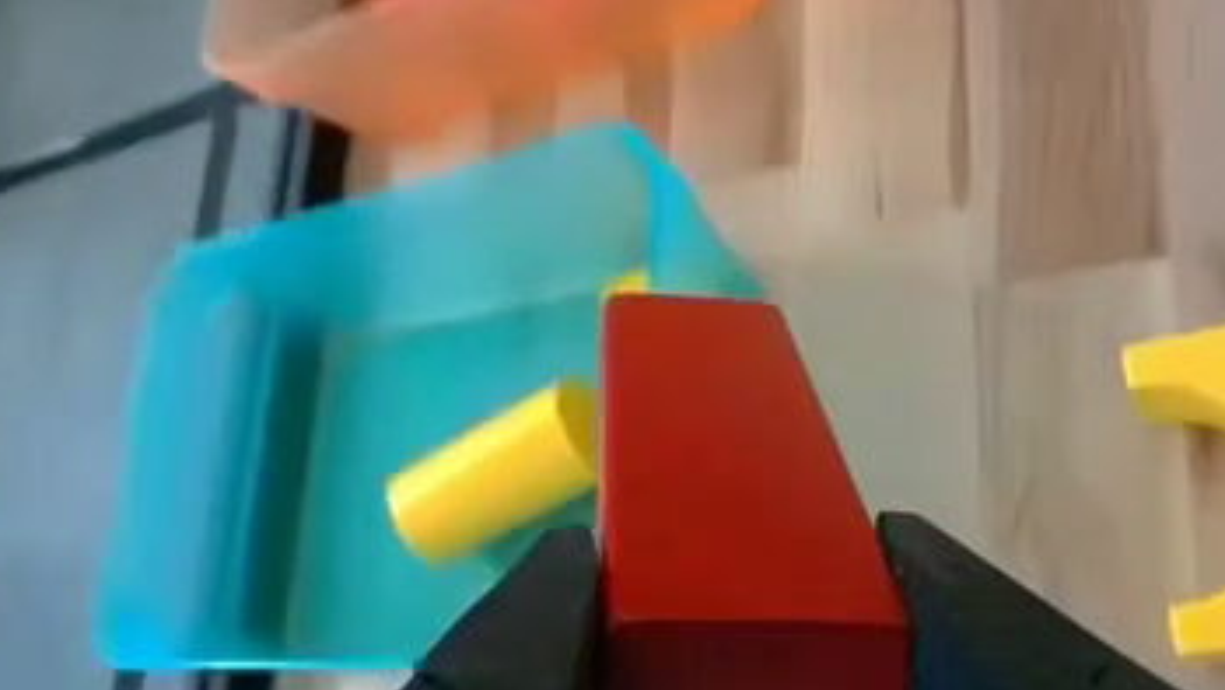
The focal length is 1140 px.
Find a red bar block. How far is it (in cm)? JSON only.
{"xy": [750, 607], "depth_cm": 9.0}
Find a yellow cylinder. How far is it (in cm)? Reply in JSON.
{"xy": [509, 467], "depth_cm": 30.5}
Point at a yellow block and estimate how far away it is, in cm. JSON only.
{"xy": [1209, 376], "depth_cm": 21.3}
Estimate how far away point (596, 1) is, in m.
0.323
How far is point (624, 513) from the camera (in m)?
0.104
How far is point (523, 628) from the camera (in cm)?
8.2
